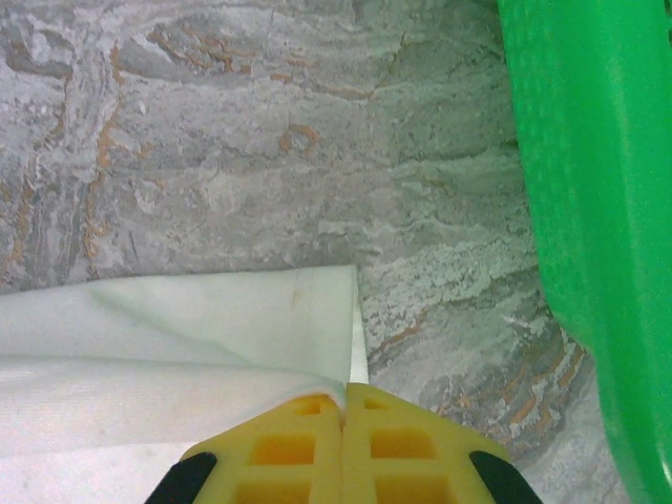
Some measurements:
Say how far the surface at (478, 317) is from the surface at (75, 26).
Answer:
192 mm
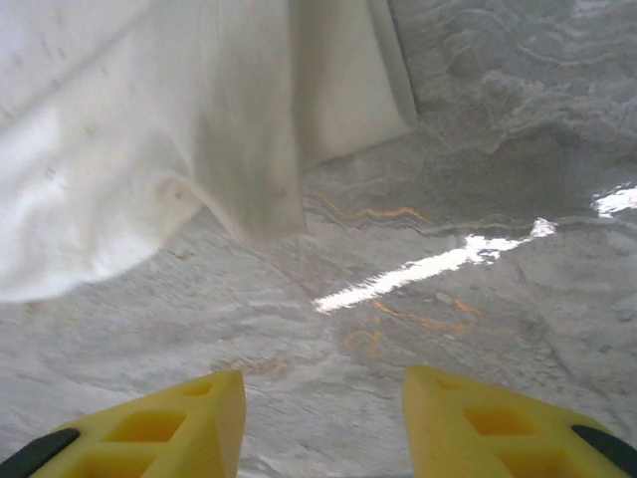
Say how far the surface at (353, 227) is from the surface at (507, 155).
Answer:
54 mm
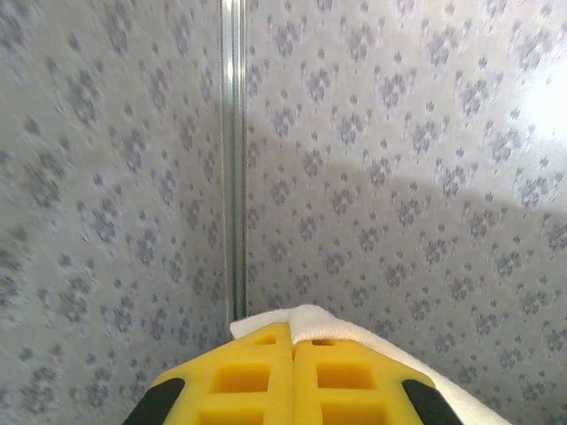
Say how far the surface at (502, 405) is from the surface at (79, 386).
Answer:
750 mm
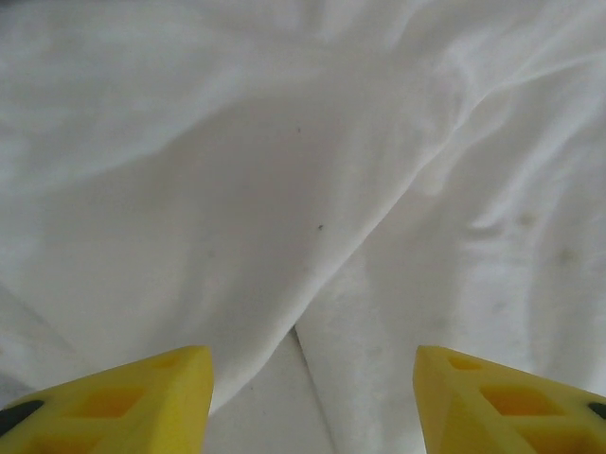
Say how far the surface at (317, 233) is from the surface at (83, 113).
Answer:
105 mm
